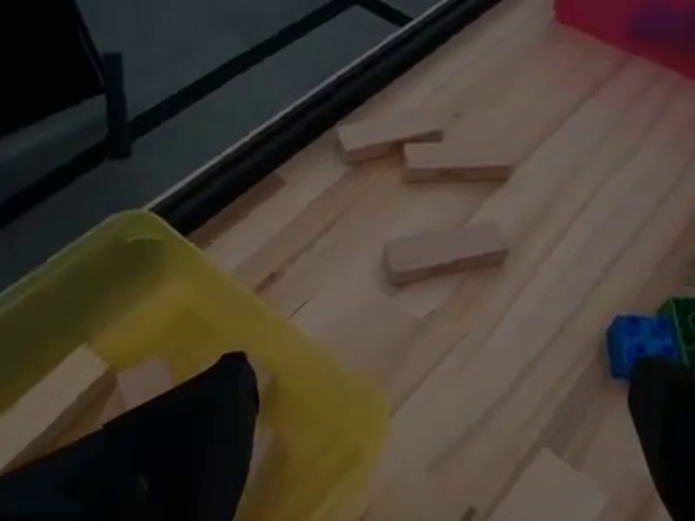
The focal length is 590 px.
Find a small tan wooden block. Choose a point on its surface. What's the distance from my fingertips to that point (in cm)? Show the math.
Where the fingertips would meet: at (452, 386), depth: about 11.0 cm
Small tan wooden block: at (440, 161), depth: about 41.1 cm
Forward = object depth - fingertip depth = 41.1 - 11.0 = 30.1 cm
Right of the fingertips: about 1.9 cm
Down from the fingertips: about -10.5 cm
Total distance = sqrt(forward^2 + right^2 + down^2) = sqrt(30.1^2 + 1.9^2 + (-10.5)^2) = 31.9 cm
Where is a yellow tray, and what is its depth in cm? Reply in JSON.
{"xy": [131, 293], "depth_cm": 33.9}
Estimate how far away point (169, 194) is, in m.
0.380
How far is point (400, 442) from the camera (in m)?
0.312
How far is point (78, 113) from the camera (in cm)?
165.3
